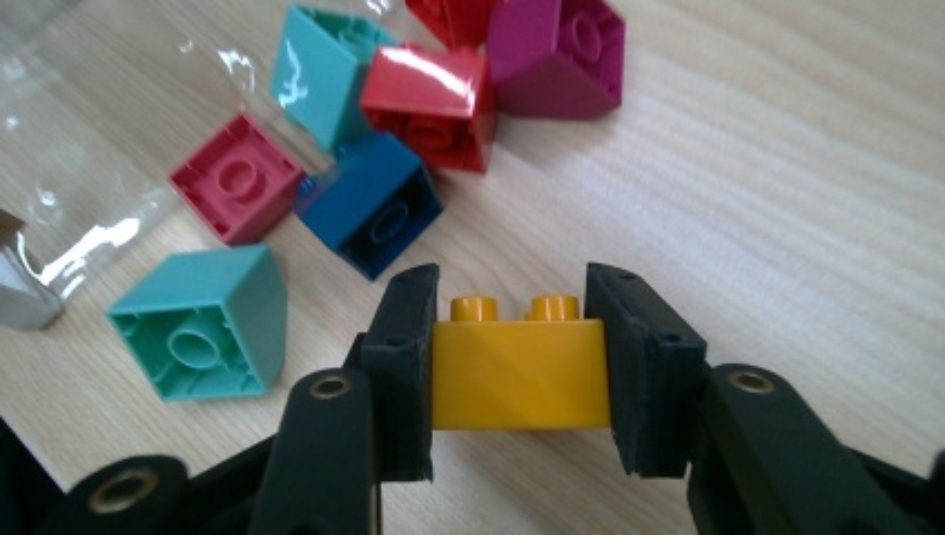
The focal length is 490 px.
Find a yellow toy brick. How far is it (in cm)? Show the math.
Pixel: (520, 371)
Edge pixels: (521, 322), (521, 429)
Size in pixels = 429 − 322 = 107 px
True size ≈ 1.9 cm
Depth = focal length × true size / size in pixels = 490 × 1.9 / 107 = 8.7 cm
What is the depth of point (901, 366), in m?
0.122
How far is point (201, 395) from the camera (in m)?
0.132
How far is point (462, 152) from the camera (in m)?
0.145
